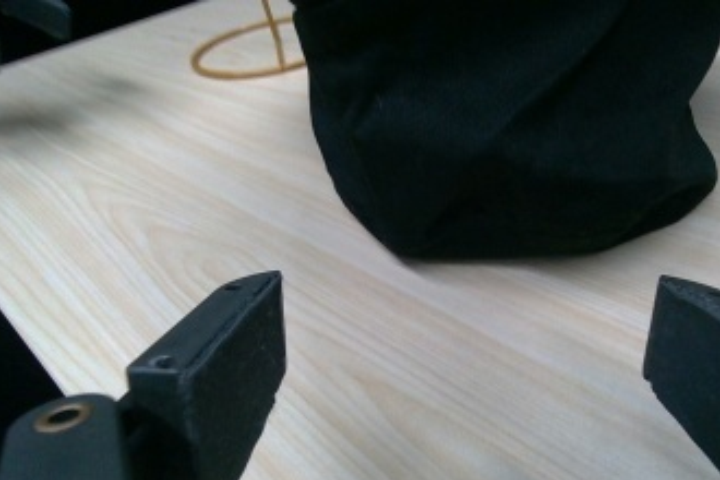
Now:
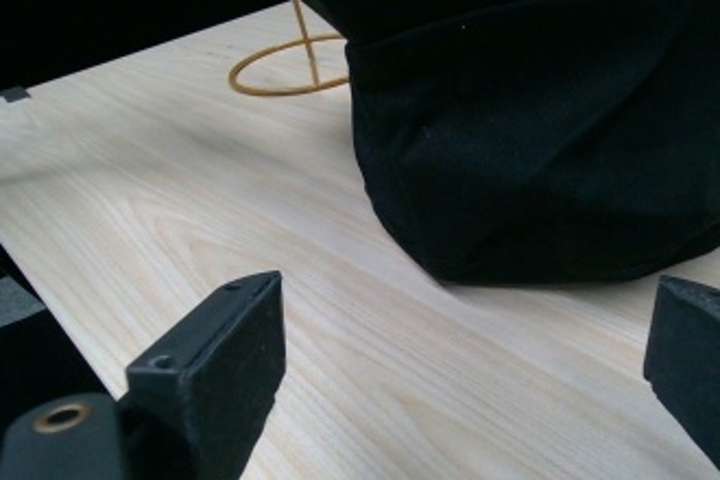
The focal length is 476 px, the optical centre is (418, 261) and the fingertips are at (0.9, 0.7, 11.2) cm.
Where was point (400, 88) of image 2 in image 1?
[350, 54]
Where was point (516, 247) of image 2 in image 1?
[476, 220]
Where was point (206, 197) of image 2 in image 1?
[163, 182]
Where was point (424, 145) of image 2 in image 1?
[377, 115]
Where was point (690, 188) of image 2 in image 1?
[650, 154]
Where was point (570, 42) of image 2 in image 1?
[522, 1]
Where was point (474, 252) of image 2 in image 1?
[434, 226]
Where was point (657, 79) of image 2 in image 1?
[613, 41]
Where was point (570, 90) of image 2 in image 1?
[524, 52]
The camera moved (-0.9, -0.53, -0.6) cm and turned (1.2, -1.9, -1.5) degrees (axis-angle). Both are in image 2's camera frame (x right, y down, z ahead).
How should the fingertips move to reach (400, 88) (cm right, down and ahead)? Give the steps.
Match in image 1: (350, 54)
Lens distortion: small
Without the rotation = (350, 54) rotated by (-1.2, 1.9, 1.5) degrees = (372, 65)
Shift in x = 372 - 400 = -28 px
Pixels from centre = 372 - 418 = -46 px
Depth = (focal length * move right - pixels from centre * move ahead) / shift = (476 * (-0.9) - (-46) * (-0.6)) / (-28) = (-428.4 - 27.6) / (-28) = -456 / (-28) = 16.3 cm
Right of the camera = (x - centre x) * depth / focal length = (400 - 418) * 16.3 / 476 = -0.6 cm
Down from the camera = (y - centre y) * depth / focal length = (88 - 261) * 16.3 / 476 = -5.9 cm
From the fingertips = (right, down, depth) - fingertips = (-0.6, -5.9, 16.3) - (0.9, 0.7, 11.2) = (-1.5, -6.6, 5.1) cm
Would the fingertips close on that exact spot? no
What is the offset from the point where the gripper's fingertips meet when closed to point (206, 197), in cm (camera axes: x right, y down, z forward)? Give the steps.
Match in image 1: (163, 182)
Lens distortion: small
Without the rotation = (163, 182) rotated by (-1.2, 1.9, 1.5) degrees = (186, 187)
Shift in x = 186 - 206 = -20 px
Pixels from centre = 186 - 418 = -232 px
Depth = (focal length * move right - pixels from centre * move ahead) / shift = (476 * (-0.9) - (-232) * (-0.6)) / (-20) = (-428.4 - 139.2) / (-20) = -567.6 / (-20) = 28.4 cm
Right of the camera = (x - centre x) * depth / focal length = (206 - 418) * 28.4 / 476 = -12.6 cm
Down from the camera = (y - centre y) * depth / focal length = (197 - 261) * 28.4 / 476 = -3.8 cm
From the fingertips = (right, down, depth) - fingertips = (-12.6, -3.8, 28.4) - (0.9, 0.7, 11.2) = (-13.5, -4.5, 17.2) cm
Would the fingertips close on that exact spot? no
